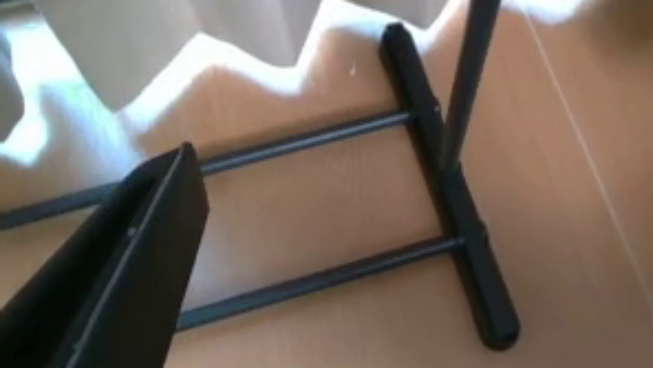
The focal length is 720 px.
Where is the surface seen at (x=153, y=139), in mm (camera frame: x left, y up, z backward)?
(195, 51, -871)

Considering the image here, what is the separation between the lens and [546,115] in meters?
0.861

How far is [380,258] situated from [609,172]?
0.295m

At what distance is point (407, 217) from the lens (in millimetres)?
815

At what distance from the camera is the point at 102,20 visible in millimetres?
735

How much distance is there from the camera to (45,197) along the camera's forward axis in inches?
33.59

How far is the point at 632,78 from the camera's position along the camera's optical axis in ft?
2.877

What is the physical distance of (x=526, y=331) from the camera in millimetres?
757

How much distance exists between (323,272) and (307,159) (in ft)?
0.460

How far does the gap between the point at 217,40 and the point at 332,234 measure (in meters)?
0.267

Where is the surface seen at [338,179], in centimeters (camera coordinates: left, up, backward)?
(-1.7, 0.5, -83.9)

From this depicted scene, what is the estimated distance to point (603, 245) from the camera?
2.592 ft

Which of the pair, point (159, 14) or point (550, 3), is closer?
point (159, 14)

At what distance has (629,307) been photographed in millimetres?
760

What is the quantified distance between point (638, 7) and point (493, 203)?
0.356 meters

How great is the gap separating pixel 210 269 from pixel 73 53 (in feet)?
0.839

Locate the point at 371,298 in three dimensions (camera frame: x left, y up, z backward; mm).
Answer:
(-51, -124, -782)

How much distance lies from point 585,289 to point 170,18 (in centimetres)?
54.1

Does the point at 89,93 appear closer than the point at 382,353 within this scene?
No

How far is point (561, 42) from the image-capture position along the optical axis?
90.3cm
